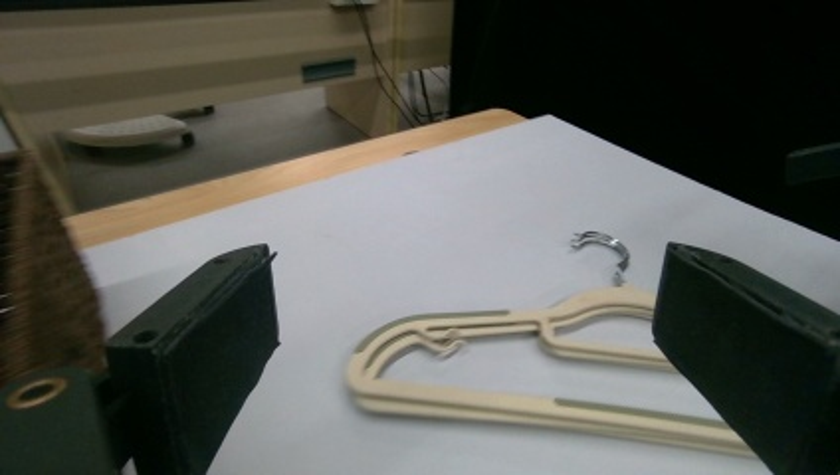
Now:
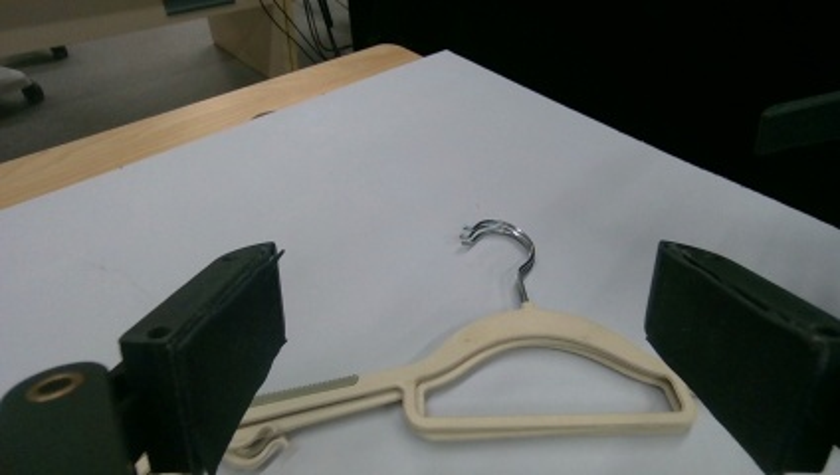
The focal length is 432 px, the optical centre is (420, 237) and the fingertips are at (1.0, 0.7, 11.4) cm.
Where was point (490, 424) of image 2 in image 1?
[603, 350]
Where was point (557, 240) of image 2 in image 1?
[645, 251]
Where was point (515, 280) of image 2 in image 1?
[613, 274]
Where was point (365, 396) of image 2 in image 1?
[514, 324]
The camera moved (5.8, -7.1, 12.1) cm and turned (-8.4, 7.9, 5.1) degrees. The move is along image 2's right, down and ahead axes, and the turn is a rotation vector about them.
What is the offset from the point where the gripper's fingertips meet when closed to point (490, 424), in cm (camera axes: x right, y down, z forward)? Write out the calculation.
In image 1: (603, 350)
Lens distortion: small
With the camera's turn undone = (603, 350) rotated by (8.4, -7.9, -5.1) degrees = (539, 268)
Disparity in y = 268 - 424 = -156 px
Pixels from centre = 268 - 237 = 31 px
Depth = (focal length * move down - pixels from centre * move ahead) / disparity = (432 * (-7.1) - 31 * 12.1) / (-156) = (-3067.2 - 375.1) / (-156) = -3442.3 / (-156) = 22.1 cm
Right of the camera = (x - centre x) * depth / focal length = (490 - 420) * 22.1 / 432 = 3.6 cm
Down from the camera = (y - centre y) * depth / focal length = (424 - 237) * 22.1 / 432 = 9.6 cm
From the fingertips = (right, down, depth) - fingertips = (3.6, 9.6, 22.1) - (1.0, 0.7, 11.4) = (2.6, 8.9, 10.7) cm
Would closing now pinch that exact spot? no
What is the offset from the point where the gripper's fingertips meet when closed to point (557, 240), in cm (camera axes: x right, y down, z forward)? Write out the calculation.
In image 1: (645, 251)
Lens distortion: small
With the camera's turn undone = (645, 251) rotated by (8.4, -7.9, -5.1) degrees = (573, 172)
Disparity in y = 172 - 240 = -68 px
Pixels from centre = 172 - 237 = -65 px
Depth = (focal length * move down - pixels from centre * move ahead) / disparity = (432 * (-7.1) - (-65) * 12.1) / (-68) = (-3067.2 - (-786.5)) / (-68) = -2280.7 / (-68) = 33.5 cm
Right of the camera = (x - centre x) * depth / focal length = (557 - 420) * 33.5 / 432 = 10.6 cm
Down from the camera = (y - centre y) * depth / focal length = (240 - 237) * 33.5 / 432 = 0.2 cm
From the fingertips = (right, down, depth) - fingertips = (10.6, 0.2, 33.5) - (1.0, 0.7, 11.4) = (9.6, -0.5, 22.1) cm
Would closing now pinch that exact spot? no
